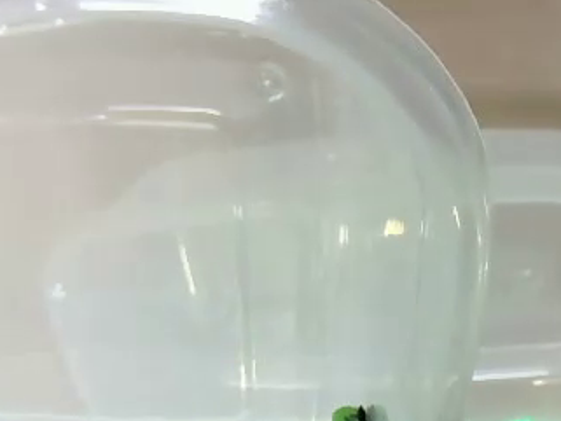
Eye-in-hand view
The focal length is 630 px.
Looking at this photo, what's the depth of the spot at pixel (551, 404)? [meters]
~0.382m.

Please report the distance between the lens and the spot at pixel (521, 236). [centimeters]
~32.8cm.

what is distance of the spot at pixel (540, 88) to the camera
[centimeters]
~28.9cm.

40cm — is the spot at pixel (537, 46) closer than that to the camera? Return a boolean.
True

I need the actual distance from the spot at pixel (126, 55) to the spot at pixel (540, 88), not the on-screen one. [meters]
~0.199m.

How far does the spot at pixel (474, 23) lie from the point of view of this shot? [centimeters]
~27.9cm.

